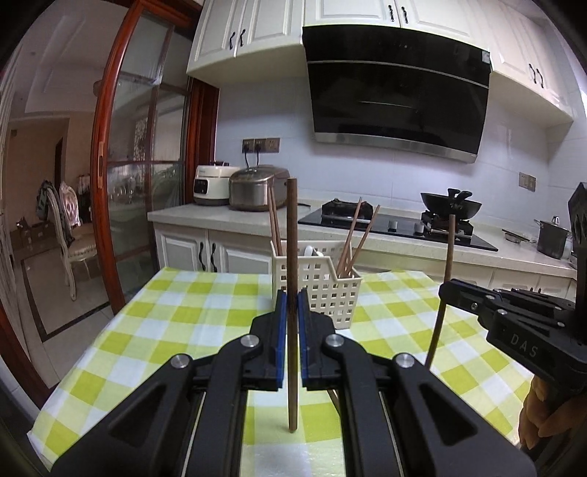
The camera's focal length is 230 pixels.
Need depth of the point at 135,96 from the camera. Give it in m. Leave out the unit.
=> 0.82
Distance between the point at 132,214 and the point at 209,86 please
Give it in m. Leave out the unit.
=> 1.01
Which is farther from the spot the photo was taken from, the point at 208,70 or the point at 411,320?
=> point at 208,70
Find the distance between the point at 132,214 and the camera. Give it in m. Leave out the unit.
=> 1.03
